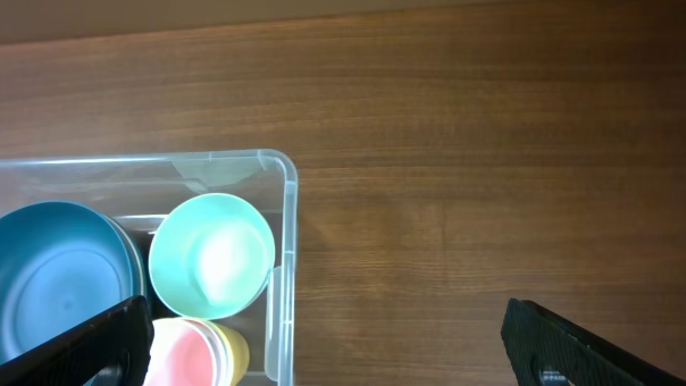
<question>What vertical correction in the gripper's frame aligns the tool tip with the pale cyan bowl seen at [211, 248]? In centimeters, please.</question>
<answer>down by 16.1 cm</answer>
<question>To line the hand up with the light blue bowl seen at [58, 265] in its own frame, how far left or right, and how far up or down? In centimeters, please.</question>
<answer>left by 30.1 cm, then down by 17.5 cm</answer>
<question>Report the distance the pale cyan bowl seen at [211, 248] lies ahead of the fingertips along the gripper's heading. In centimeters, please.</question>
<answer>25.9 cm</answer>
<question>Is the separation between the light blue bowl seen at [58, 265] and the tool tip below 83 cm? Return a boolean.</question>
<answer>true</answer>
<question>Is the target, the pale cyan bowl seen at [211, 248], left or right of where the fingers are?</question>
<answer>left</answer>
